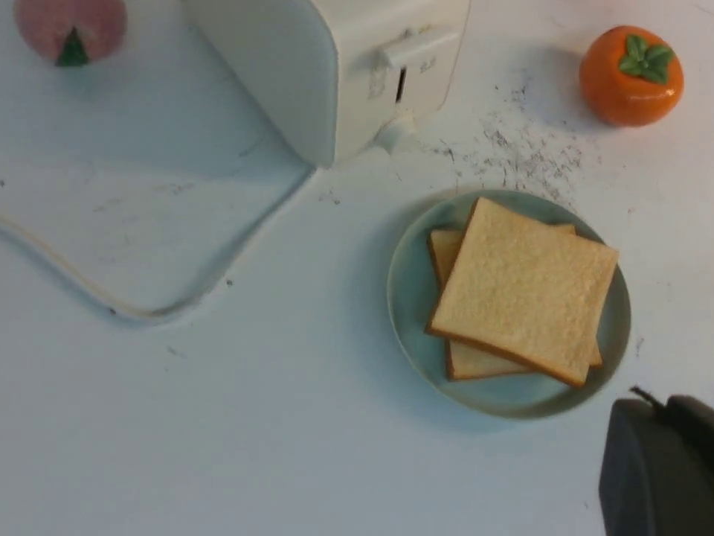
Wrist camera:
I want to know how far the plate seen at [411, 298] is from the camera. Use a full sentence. The distance between the lens and the plate seen at [411, 298] is 495mm.
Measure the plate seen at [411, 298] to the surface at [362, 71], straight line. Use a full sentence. Measured point to point, the plate seen at [411, 298] and the surface at [362, 71] are 169mm apart.
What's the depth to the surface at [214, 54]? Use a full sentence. Relative to the camera, the surface at [214, 54] sits at a depth of 563mm.
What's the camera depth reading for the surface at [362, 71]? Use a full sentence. From the viewpoint of this photo, the surface at [362, 71] is 414mm away.
